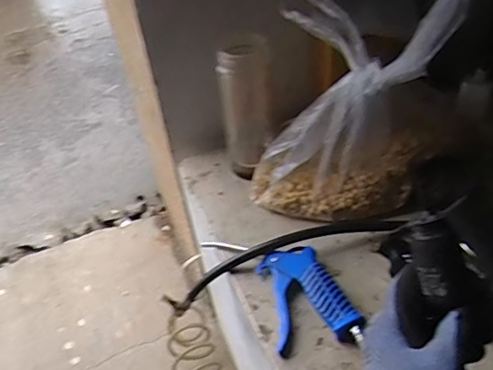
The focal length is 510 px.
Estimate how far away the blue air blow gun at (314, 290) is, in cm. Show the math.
Edge pixels: (312, 247), (338, 341)
True size ≈ 10.6 cm
Size in the image = √((338 - 312)² + (341 - 247)²) = 98 px
Depth = focal length · true size / size in the image = 510 · 10.6 / 98 = 55.2 cm
